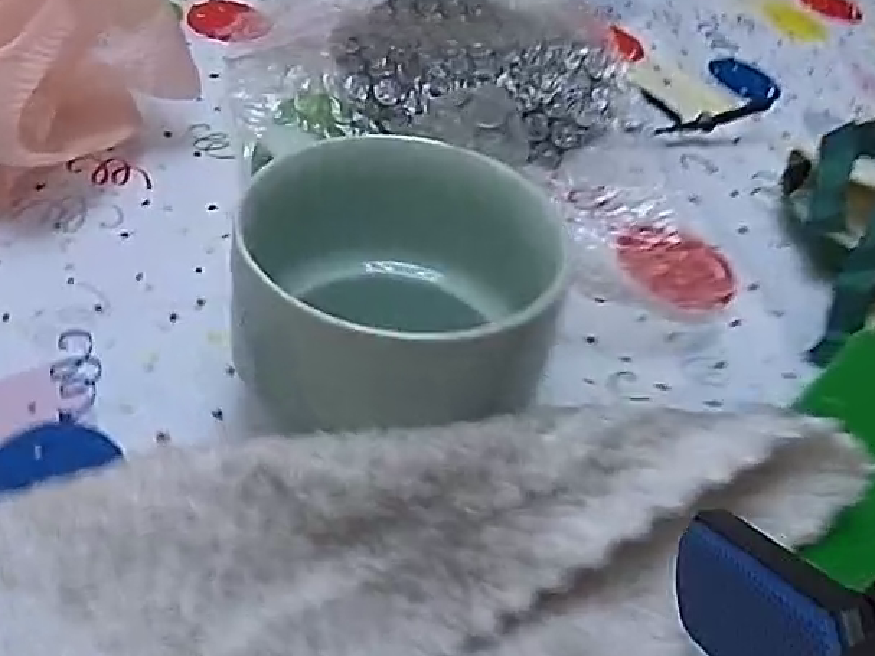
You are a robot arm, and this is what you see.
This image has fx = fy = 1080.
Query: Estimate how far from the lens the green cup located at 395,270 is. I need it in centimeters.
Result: 31.7cm
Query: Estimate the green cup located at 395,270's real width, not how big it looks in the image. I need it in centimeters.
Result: 8.4cm
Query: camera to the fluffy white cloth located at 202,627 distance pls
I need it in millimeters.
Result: 224mm
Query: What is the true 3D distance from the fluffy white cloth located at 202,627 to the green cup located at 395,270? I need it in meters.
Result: 0.129m
